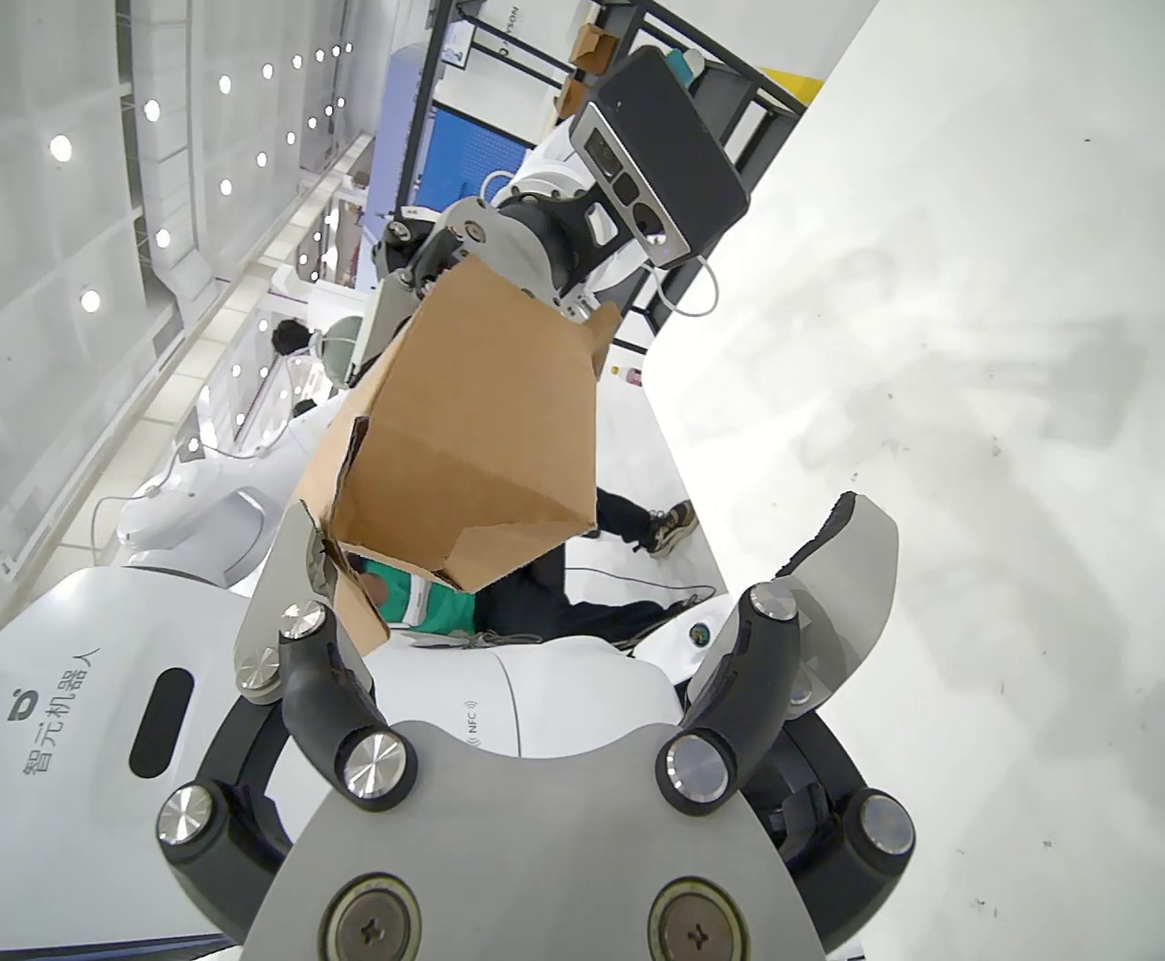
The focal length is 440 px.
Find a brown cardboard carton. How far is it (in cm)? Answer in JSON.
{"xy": [455, 465], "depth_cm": 13.0}
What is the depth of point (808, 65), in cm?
129.0
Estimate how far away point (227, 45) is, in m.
3.469
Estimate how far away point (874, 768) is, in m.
0.285
